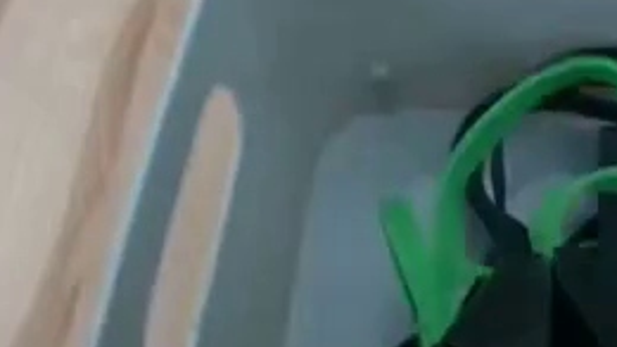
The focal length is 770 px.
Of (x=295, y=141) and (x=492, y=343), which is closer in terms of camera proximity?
(x=492, y=343)

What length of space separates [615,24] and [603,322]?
117 mm

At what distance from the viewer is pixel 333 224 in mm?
206

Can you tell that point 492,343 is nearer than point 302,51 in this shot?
Yes

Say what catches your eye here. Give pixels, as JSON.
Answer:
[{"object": "green rubber band", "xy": [535, 93]}]

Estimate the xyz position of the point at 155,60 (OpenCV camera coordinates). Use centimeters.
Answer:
(-4.4, -3.4, 24.3)

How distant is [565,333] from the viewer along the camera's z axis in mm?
82

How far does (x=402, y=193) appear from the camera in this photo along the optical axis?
0.21 meters

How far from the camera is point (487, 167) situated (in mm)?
197

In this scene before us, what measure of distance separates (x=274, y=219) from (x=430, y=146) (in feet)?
0.17

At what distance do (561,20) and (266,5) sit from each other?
0.07 m

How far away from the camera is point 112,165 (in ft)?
0.75

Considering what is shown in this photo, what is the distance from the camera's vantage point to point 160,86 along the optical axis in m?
0.24

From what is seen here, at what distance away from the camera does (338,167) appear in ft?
0.70

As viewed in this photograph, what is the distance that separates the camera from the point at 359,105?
0.698 ft

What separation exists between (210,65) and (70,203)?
92mm

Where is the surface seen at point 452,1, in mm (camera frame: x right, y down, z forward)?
(34, -40, 176)
